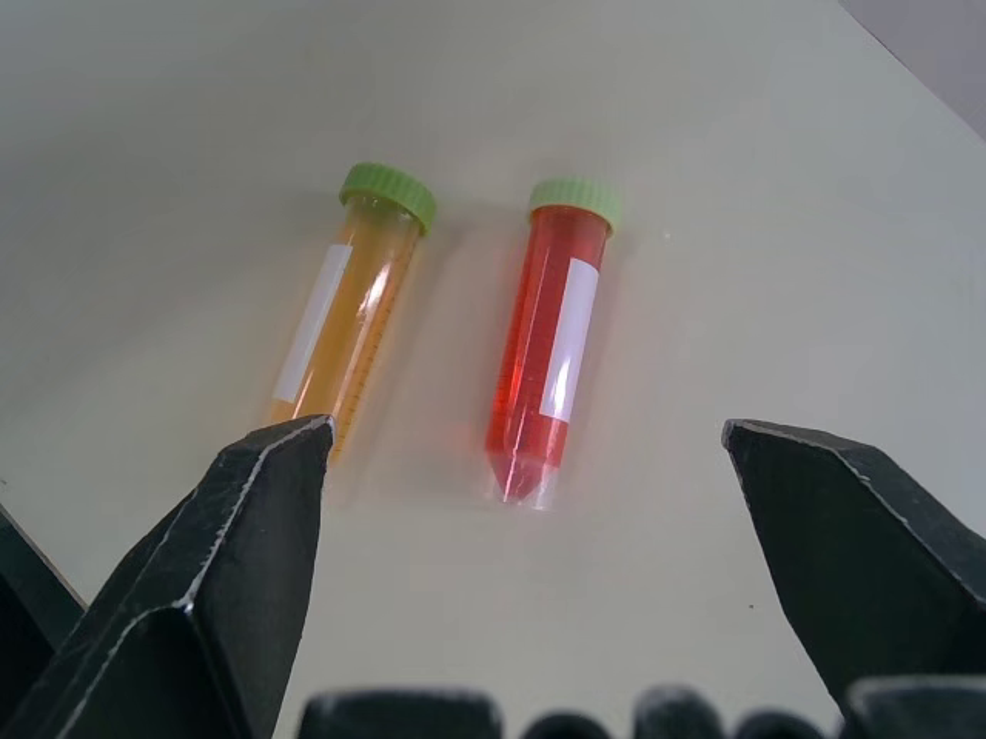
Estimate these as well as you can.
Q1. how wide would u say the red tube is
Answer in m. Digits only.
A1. 0.026

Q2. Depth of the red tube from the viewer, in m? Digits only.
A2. 0.213

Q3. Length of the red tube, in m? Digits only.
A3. 0.107

